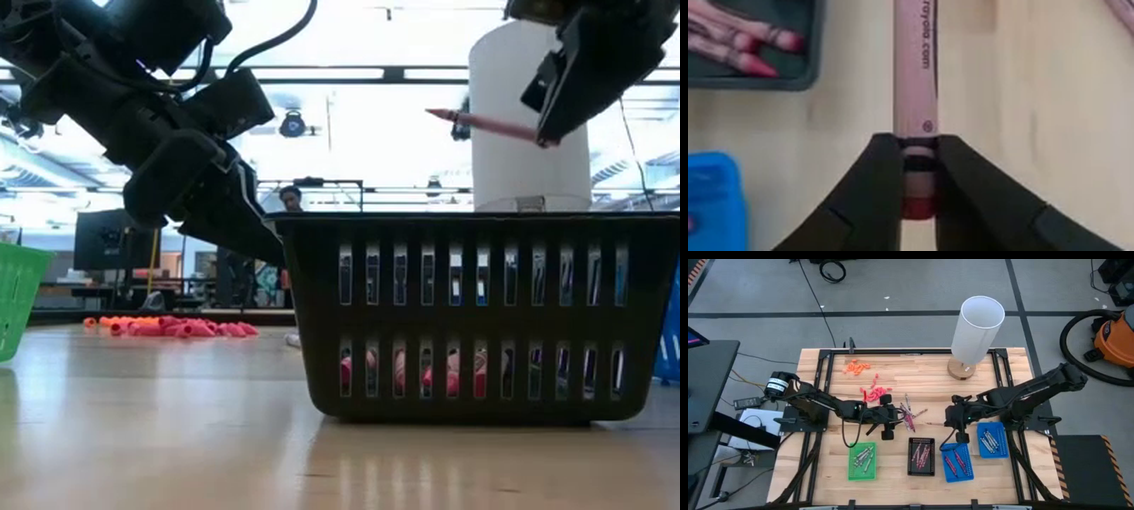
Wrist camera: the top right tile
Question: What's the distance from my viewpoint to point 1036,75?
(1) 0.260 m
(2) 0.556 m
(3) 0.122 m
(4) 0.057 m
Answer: 1

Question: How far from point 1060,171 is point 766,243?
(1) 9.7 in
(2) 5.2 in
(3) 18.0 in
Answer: 2

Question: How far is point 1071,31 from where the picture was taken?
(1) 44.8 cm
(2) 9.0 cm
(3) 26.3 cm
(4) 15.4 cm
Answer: 3

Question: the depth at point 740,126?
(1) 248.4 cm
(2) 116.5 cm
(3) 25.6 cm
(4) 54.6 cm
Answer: 3

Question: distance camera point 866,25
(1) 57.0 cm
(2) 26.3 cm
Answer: 2

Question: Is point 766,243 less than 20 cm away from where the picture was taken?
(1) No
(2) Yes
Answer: 1

